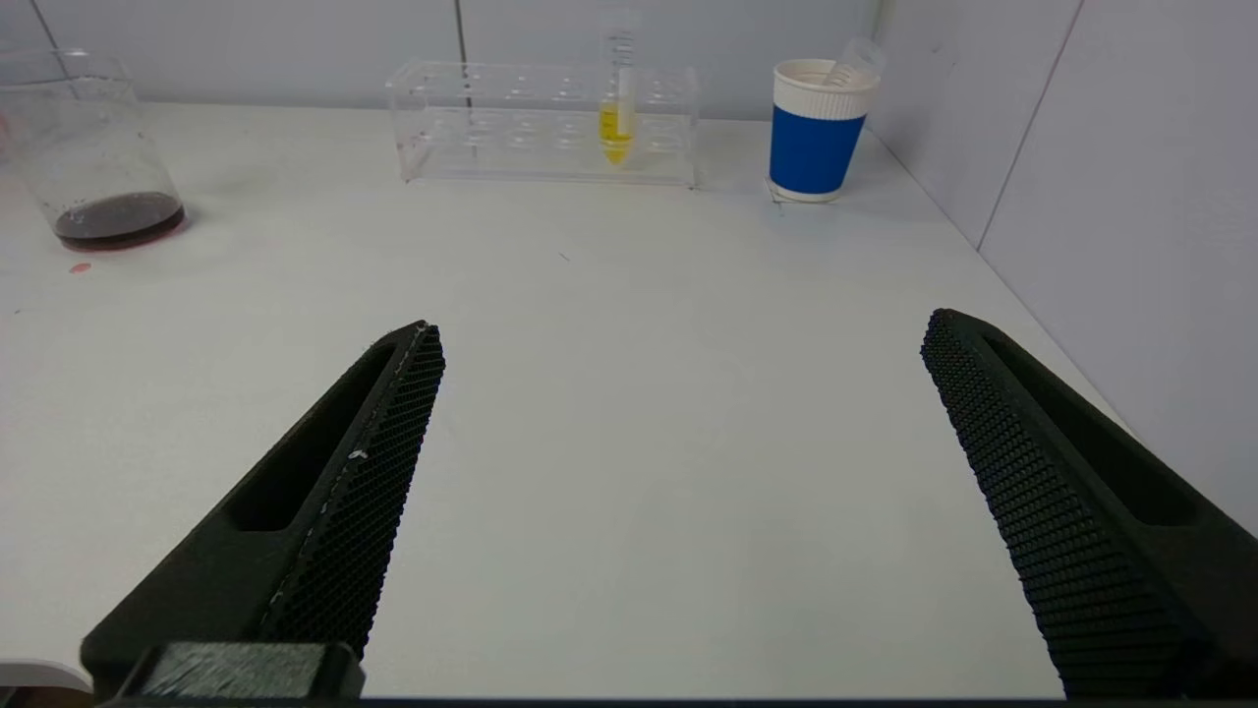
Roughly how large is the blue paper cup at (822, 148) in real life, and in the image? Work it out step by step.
Real span ~ 11.1 cm
Edges: (819, 201), (827, 60)
Apparent span = sqrt((827 - 819)**2 + (201 - 60)**2) = 141 px
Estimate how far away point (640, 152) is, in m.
0.522
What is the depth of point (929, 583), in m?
0.243
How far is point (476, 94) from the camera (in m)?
0.659
